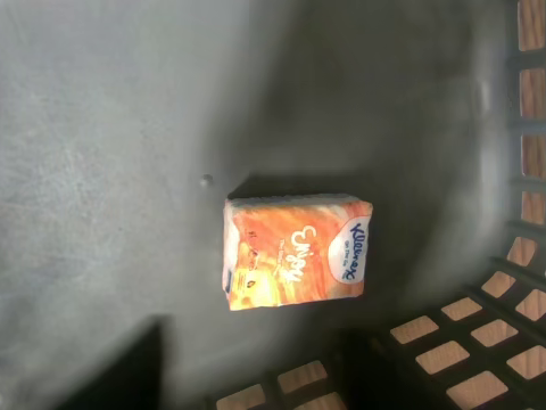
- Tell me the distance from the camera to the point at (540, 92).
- 8.2 in
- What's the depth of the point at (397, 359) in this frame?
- 8.1 in
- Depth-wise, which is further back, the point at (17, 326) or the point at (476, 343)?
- the point at (476, 343)
